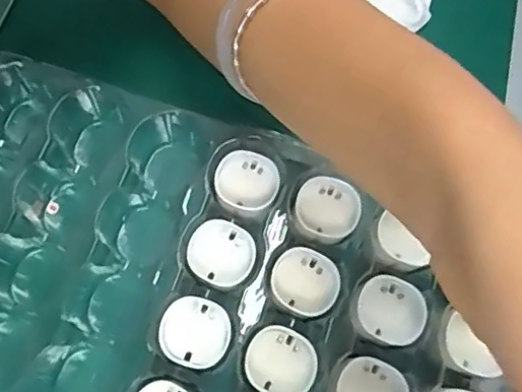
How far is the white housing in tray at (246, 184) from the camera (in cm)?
29.1
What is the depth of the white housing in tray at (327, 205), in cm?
29.1
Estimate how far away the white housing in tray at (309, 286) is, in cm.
27.5
